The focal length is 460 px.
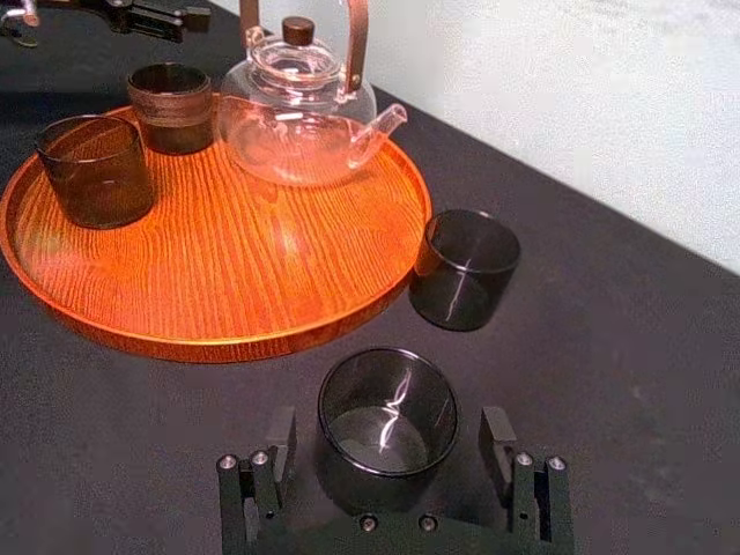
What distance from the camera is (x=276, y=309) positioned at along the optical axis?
1.001 feet

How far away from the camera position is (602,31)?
1.303 ft

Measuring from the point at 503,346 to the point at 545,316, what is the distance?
0.161 feet

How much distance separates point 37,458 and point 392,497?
0.581 ft

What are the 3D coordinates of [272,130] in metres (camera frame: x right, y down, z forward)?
(-0.081, -0.125, 0.366)

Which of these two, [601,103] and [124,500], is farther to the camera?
[601,103]

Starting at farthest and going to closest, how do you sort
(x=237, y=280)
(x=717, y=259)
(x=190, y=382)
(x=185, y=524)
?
1. (x=717, y=259)
2. (x=237, y=280)
3. (x=190, y=382)
4. (x=185, y=524)

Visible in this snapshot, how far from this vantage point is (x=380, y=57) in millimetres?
575

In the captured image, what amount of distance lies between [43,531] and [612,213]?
490 mm

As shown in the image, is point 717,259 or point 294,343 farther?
point 717,259

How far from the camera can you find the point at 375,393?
257 mm

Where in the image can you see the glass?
[389,415]

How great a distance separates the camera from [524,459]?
0.153 meters

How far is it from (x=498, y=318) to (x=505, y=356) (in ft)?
0.110

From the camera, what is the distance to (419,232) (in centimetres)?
38.3

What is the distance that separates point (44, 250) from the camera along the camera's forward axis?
315 millimetres

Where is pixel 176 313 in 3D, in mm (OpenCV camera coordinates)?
(-126, 19, 292)

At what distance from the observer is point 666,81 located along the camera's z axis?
38.2 cm
